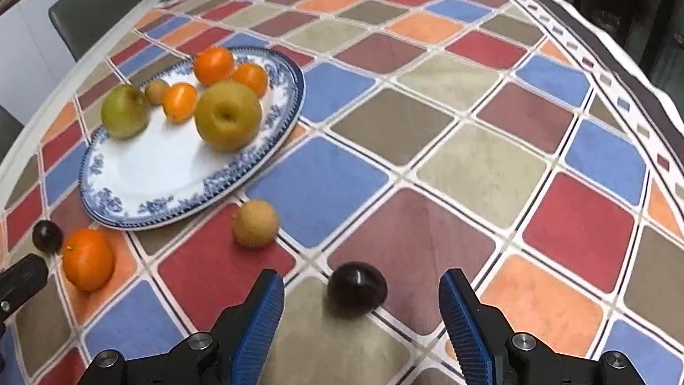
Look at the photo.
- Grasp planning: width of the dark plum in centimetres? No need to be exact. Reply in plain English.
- 3 centimetres
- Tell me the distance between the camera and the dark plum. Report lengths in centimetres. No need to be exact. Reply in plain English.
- It's about 14 centimetres away.
